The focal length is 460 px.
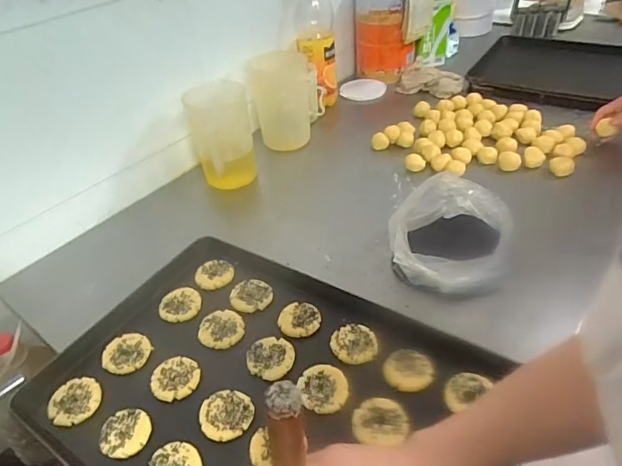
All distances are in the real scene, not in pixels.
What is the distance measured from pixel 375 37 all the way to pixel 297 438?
111.3cm

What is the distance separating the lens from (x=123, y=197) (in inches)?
39.82

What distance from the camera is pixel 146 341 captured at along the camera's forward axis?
70.2cm

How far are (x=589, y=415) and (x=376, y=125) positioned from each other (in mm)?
1056

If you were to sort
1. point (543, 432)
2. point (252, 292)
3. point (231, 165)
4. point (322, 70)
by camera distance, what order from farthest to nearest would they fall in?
point (322, 70), point (231, 165), point (252, 292), point (543, 432)

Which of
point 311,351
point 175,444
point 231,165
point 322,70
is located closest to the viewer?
point 175,444

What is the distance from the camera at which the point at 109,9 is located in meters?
0.85

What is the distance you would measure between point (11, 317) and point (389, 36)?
45.26 inches

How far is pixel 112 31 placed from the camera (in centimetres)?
89.0

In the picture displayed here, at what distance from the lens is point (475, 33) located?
4.947ft

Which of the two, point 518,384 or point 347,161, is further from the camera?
point 347,161

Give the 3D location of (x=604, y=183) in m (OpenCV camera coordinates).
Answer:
(0.601, -0.102, 0.949)

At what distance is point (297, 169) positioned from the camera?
1171mm

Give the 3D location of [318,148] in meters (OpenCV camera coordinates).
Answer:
(0.019, -0.228, 1.246)

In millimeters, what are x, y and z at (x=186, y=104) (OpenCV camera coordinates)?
(-244, -252, 912)

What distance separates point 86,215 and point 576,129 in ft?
3.46

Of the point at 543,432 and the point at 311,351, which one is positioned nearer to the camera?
the point at 543,432

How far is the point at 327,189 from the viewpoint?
118.0cm

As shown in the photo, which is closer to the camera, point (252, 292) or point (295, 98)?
point (252, 292)

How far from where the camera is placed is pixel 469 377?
1.953 feet

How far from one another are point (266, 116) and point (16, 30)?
489 mm

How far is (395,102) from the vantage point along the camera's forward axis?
51.67 inches

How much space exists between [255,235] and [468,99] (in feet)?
2.08
